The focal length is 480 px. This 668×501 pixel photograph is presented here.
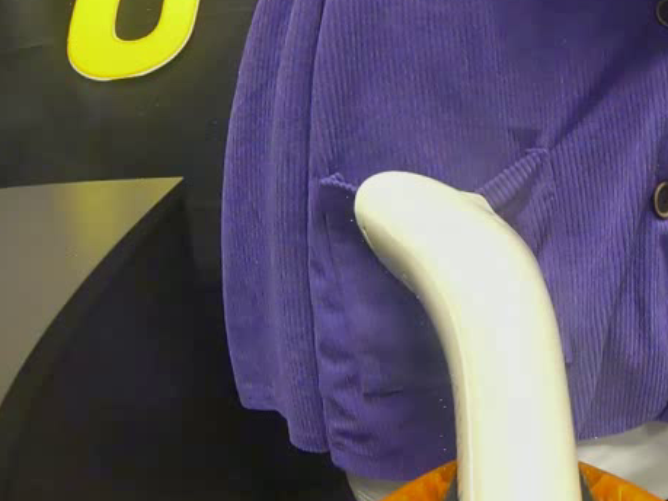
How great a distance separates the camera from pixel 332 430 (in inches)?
11.19

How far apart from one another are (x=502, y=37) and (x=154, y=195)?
0.773ft

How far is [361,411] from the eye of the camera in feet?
0.893

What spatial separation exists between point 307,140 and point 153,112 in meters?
0.628

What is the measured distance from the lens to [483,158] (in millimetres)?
232

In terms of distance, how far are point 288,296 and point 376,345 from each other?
0.064 metres

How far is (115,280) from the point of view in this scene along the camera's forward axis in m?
0.223

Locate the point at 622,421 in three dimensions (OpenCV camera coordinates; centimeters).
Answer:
(18.3, 13.5, 25.6)

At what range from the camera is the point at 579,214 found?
23.2 centimetres

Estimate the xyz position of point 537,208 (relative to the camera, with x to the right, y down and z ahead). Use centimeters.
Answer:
(10.7, -2.6, 23.6)

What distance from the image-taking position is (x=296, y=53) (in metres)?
0.234

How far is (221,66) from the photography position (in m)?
0.746

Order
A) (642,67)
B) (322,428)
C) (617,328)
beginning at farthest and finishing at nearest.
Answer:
1. (322,428)
2. (617,328)
3. (642,67)

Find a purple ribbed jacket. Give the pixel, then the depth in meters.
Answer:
(524, 115), 0.223 meters

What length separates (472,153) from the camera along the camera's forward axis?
9.15 inches

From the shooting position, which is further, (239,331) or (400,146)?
(239,331)

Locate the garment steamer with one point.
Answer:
(494, 392)

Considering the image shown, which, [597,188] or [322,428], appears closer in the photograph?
[597,188]
